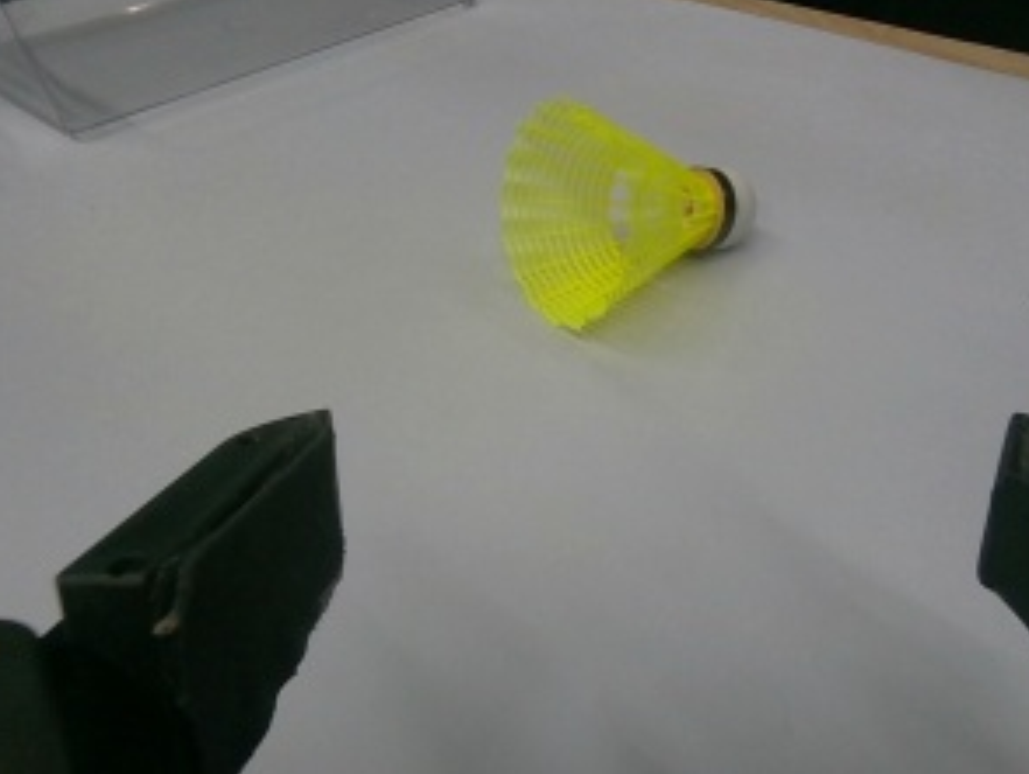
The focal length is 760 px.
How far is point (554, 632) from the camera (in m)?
0.160
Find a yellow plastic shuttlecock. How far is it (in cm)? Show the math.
Location: (614, 208)
Edges: (568, 326), (649, 144)
Span in pixels = √((649 - 568)² + (326 - 144)²) = 199 px
Real span ≈ 6.0 cm
Distance = focal length · real span / span in pixels = 760 · 6.0 / 199 = 22.9 cm
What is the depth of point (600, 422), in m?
0.204
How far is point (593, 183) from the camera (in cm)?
23.6
